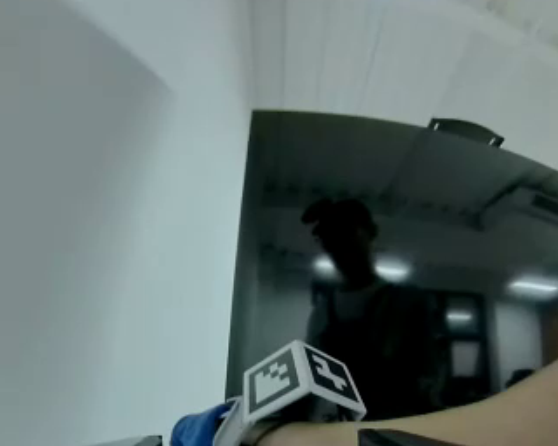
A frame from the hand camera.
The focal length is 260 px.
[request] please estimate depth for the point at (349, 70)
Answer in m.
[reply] 1.605 meters.
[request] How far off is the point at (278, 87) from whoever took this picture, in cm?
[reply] 173.9 centimeters.
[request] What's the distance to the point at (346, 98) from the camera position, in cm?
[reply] 177.0 centimeters.
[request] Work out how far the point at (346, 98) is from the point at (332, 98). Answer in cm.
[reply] 9.1 centimeters.
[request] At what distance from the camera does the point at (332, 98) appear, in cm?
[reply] 178.1 centimeters.
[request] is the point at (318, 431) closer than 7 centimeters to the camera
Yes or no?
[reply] No.
